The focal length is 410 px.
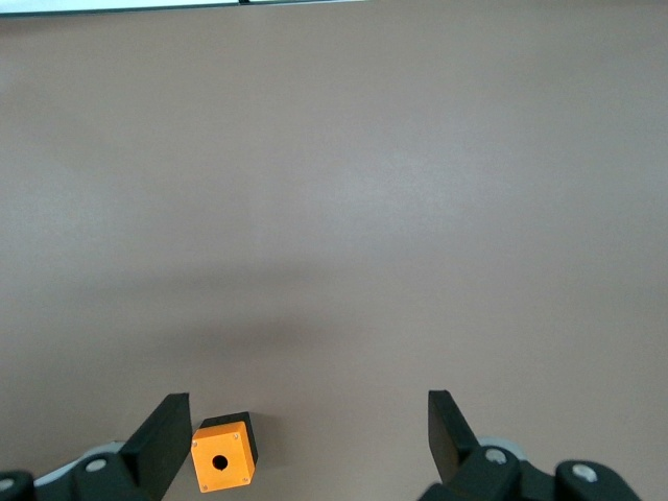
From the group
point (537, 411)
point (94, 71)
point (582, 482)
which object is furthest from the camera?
point (537, 411)

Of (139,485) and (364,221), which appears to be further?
(364,221)

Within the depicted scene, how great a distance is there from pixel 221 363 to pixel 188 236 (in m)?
0.199

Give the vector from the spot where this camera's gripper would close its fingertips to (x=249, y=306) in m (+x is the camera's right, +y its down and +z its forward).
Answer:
(-0.119, 0.021, 0.442)

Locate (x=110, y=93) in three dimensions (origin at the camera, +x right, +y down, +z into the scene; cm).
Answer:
(-32.9, -23.1, 58.2)

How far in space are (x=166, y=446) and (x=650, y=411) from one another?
0.753 m

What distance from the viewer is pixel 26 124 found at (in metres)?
0.585

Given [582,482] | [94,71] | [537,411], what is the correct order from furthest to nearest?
[537,411]
[94,71]
[582,482]

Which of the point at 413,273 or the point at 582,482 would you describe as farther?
the point at 413,273

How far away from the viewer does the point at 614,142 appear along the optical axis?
0.588 meters

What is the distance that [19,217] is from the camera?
1.952 feet

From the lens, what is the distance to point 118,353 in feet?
2.004

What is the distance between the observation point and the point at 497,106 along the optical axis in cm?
58.4

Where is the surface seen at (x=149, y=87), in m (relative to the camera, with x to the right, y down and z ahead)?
(-0.271, -0.240, 0.581)

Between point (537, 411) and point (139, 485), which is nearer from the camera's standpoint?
point (139, 485)

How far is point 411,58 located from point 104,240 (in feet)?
1.718

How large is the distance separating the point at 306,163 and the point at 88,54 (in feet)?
1.153

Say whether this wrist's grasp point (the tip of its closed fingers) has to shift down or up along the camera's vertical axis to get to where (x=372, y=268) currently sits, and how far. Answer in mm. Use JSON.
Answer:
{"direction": "up", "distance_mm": 35}

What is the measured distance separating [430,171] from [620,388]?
0.446m

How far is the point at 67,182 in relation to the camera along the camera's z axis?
0.591 m

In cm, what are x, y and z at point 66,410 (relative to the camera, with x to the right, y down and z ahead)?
(-41.7, 24.5, 61.7)

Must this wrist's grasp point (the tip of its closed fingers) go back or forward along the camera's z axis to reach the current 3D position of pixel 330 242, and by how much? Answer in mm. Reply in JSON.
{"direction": "forward", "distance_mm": 435}

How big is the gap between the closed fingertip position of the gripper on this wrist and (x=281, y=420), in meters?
0.503

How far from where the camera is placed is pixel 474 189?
59.3 cm

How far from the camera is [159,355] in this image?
61.1 centimetres

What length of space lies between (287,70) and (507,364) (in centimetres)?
54.8

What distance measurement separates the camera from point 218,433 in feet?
1.848
